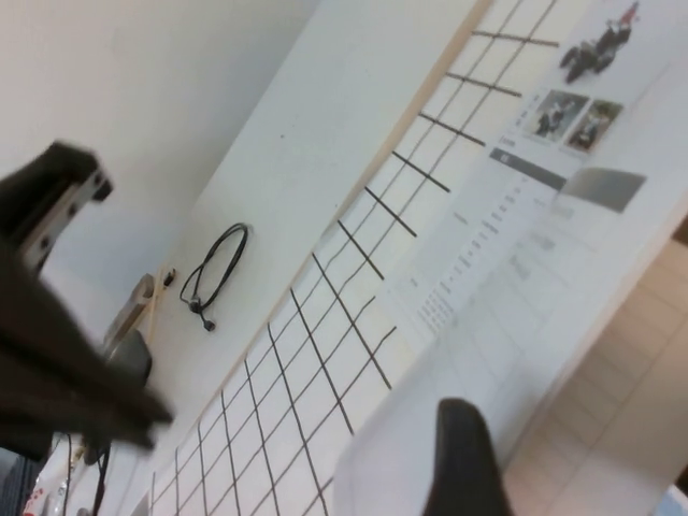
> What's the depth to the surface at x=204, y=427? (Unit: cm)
~63.5 centimeters
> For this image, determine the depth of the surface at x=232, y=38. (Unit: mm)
~1108 millimeters
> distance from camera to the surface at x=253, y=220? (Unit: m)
~0.834 meters
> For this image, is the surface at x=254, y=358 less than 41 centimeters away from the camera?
No
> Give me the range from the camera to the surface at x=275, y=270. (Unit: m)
~0.690 meters
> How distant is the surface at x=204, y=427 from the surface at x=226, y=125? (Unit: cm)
~67.9 centimeters
